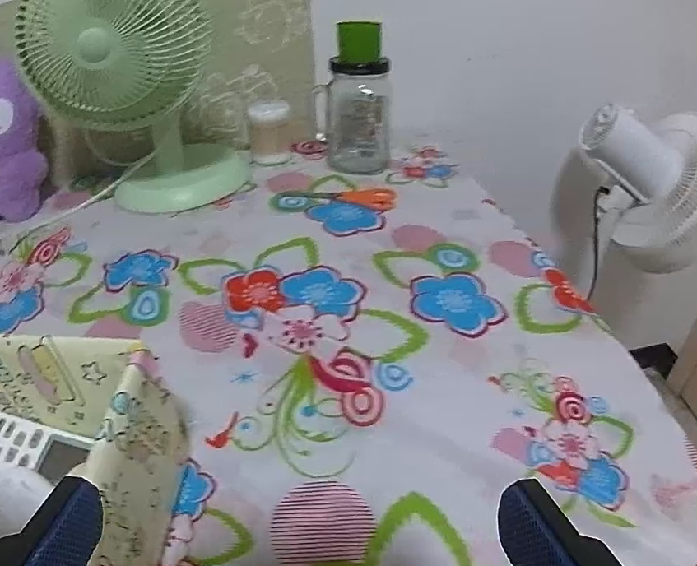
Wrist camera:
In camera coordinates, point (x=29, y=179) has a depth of 54.3 centimeters.
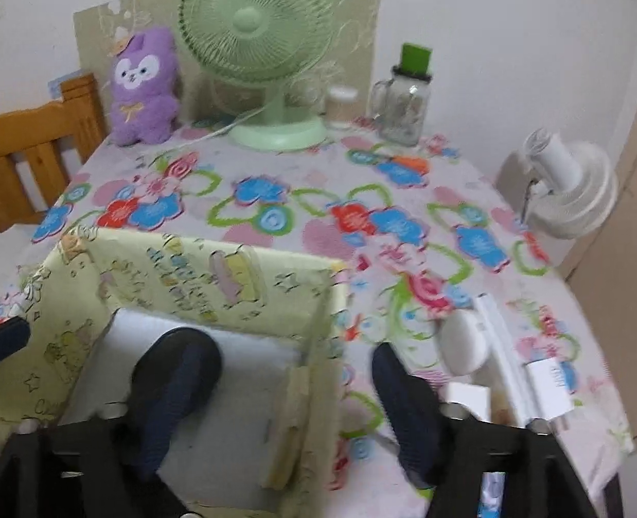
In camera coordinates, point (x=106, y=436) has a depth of 5.6 centimeters.
